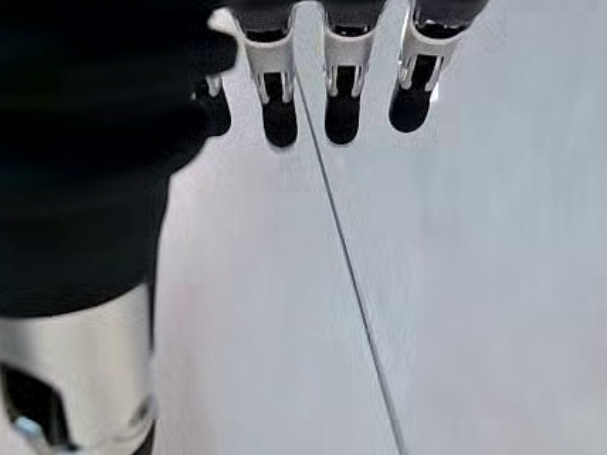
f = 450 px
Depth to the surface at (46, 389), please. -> Around 0.072 m.
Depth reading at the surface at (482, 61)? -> Around 0.564 m.
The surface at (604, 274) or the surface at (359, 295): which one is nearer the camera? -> The surface at (604, 274).
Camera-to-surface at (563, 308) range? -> Around 0.487 m.
